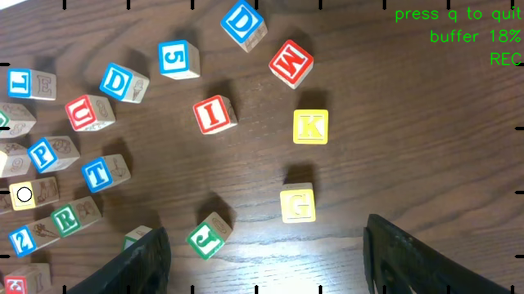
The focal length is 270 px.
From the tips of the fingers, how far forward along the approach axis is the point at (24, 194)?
6.7 inches

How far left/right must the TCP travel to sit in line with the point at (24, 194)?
10.4 inches to the left

